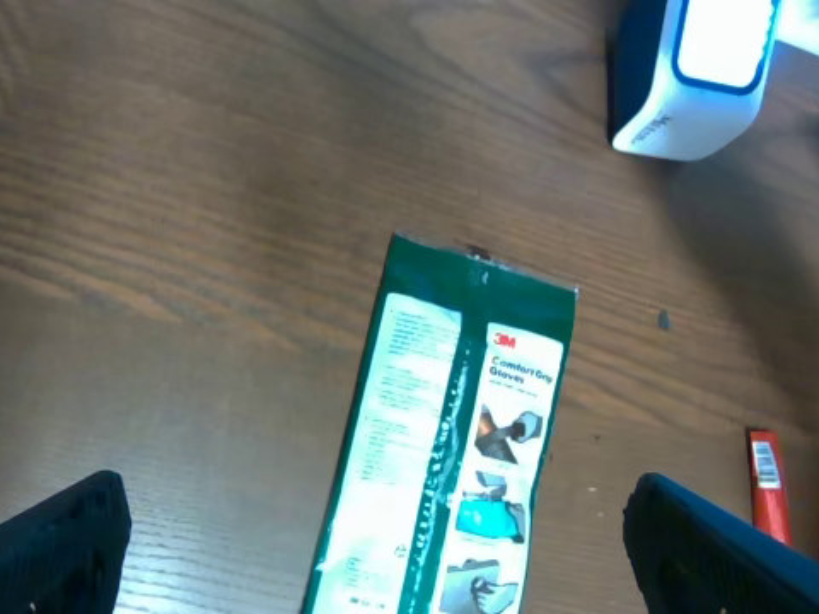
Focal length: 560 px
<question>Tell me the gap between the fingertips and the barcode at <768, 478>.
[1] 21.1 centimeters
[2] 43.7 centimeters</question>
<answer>2</answer>
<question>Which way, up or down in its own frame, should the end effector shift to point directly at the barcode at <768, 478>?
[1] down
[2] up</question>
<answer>1</answer>
